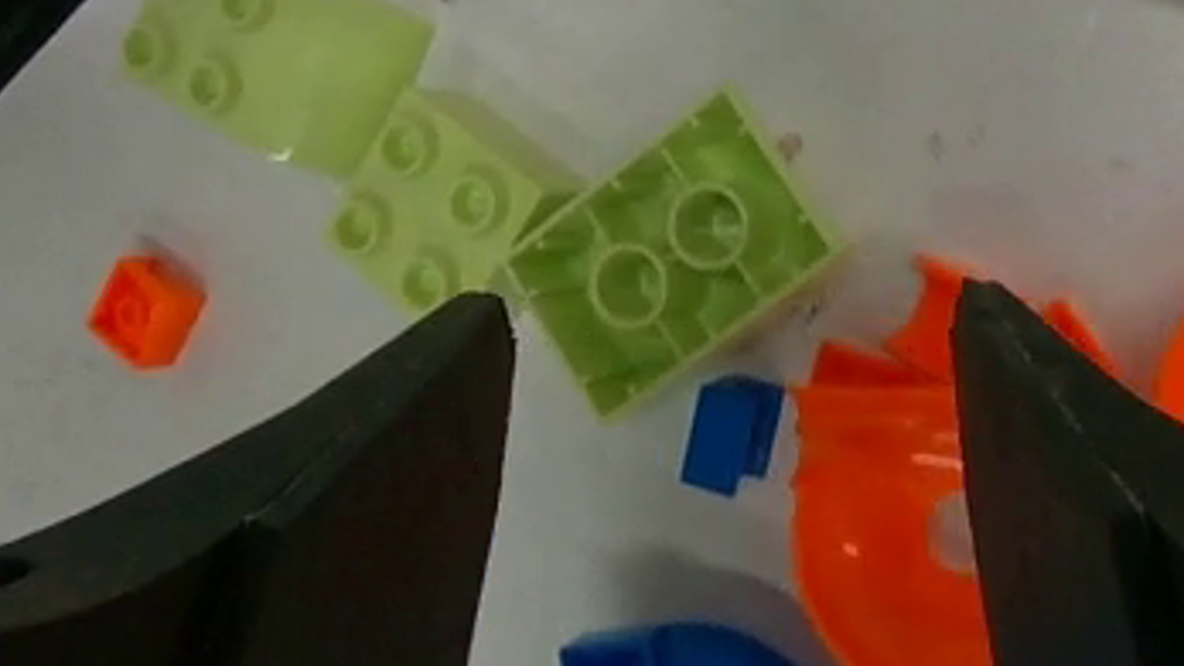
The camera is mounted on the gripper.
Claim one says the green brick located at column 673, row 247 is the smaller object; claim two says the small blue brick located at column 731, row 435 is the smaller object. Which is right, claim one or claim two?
claim two

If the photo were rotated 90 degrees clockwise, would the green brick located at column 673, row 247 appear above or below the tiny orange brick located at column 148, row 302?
below

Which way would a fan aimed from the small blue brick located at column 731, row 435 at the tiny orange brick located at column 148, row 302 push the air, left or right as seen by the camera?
left

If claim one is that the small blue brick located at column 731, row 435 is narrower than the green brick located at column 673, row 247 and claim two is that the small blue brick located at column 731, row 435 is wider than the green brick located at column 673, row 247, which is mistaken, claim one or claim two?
claim two

